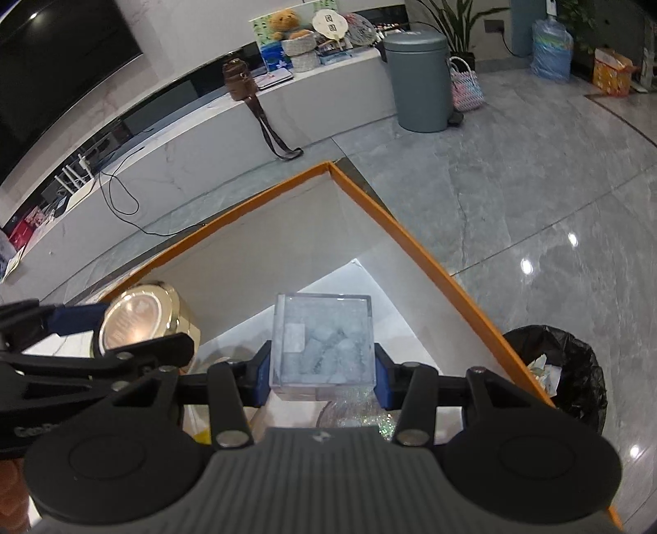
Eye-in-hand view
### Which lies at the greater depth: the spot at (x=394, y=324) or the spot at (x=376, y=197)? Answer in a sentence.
My answer is the spot at (x=376, y=197).

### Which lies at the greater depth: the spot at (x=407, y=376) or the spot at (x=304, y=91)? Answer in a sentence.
My answer is the spot at (x=304, y=91).

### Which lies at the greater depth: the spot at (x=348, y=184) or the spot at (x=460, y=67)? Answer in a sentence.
My answer is the spot at (x=460, y=67).

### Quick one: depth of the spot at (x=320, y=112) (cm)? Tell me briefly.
Roughly 113 centimetres.

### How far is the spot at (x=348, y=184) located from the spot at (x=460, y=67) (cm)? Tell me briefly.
Around 132 centimetres, point to point.

